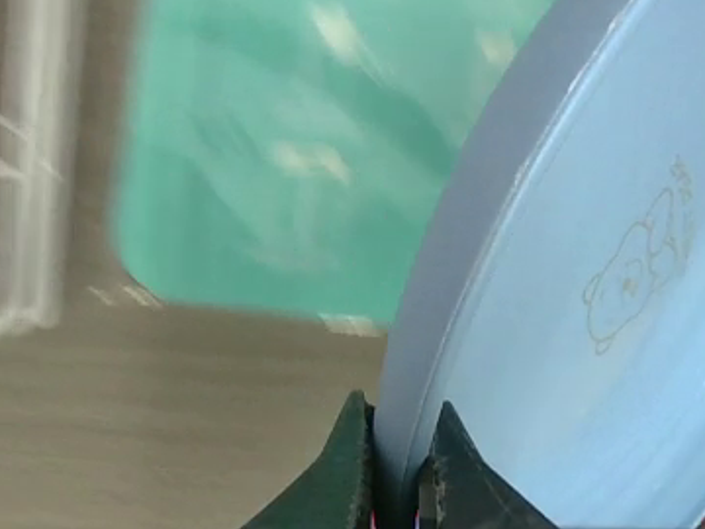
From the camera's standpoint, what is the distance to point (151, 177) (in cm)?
34.8

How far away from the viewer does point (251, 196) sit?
0.351 m

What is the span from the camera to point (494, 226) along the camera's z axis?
9.9 cm

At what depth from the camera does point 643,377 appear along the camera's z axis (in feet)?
0.685

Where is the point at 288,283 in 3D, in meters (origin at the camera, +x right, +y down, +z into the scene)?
(-0.028, 0.009, 0.348)

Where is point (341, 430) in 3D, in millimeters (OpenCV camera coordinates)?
(-2, 26, 120)

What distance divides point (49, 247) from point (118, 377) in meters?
0.062

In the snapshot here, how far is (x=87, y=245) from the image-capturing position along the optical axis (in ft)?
1.124

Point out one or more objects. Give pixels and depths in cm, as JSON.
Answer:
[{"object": "light blue plate", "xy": [674, 257], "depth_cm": 19.3}, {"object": "teal cutting board", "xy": [320, 59], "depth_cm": 36.2}]

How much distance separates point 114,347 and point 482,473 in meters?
0.267

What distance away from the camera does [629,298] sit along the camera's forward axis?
186 millimetres

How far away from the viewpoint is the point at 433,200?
0.358 m

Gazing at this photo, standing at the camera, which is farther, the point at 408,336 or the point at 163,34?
the point at 163,34

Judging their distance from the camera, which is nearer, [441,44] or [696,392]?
[696,392]

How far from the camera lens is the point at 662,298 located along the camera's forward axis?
199 millimetres

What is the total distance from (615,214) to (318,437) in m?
0.210

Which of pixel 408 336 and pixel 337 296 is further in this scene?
pixel 337 296

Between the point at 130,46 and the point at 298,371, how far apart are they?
0.161 metres
